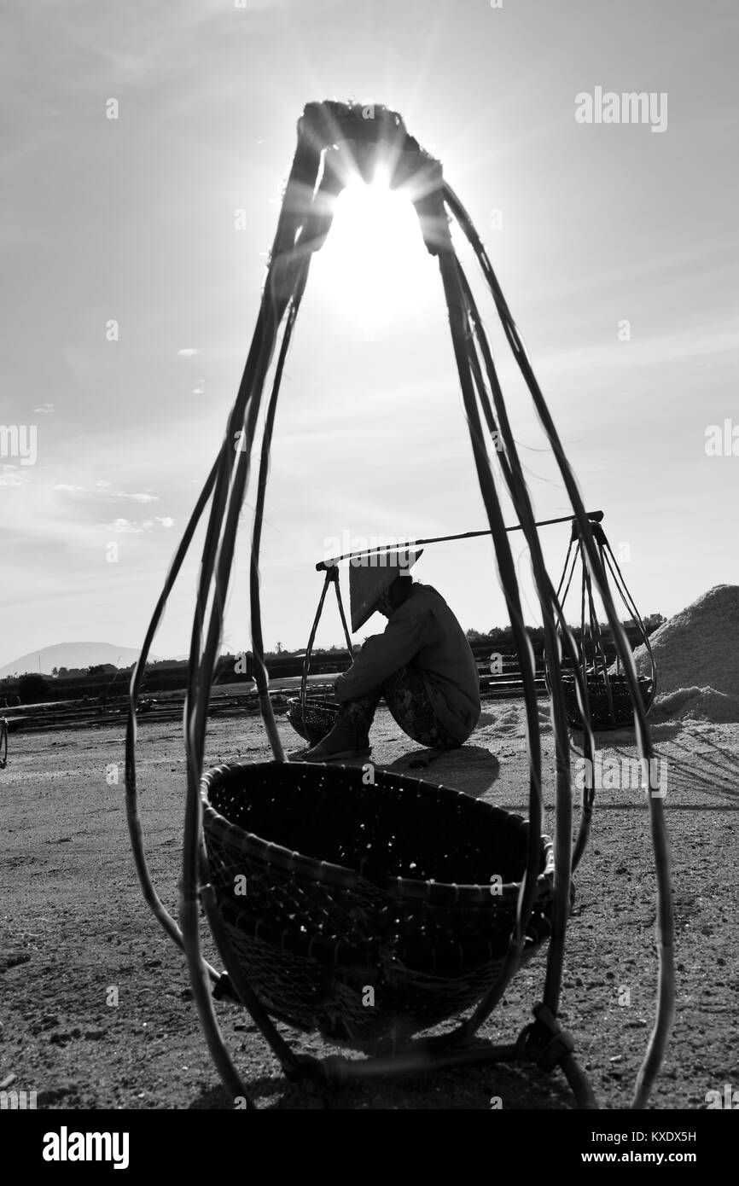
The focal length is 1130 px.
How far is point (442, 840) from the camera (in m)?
1.945
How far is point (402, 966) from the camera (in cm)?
135.7
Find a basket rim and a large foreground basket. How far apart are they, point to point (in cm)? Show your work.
Basket rim: pixel (346, 870), depth ≈ 138.4 cm
Large foreground basket: pixel (365, 896), depth ≈ 135.9 cm
Gap in the image plane ≈ 3.5 cm
Depth gap = 138.4 − 135.9 = 2.5 cm
Distance = √(gap in the image plane² + depth gap²) = √(3.5² + 2.5²) = 4.3 cm
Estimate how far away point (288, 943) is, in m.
1.374
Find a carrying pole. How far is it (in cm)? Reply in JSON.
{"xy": [444, 540], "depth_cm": 468.2}
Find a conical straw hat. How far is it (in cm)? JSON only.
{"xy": [375, 580], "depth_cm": 394.7}
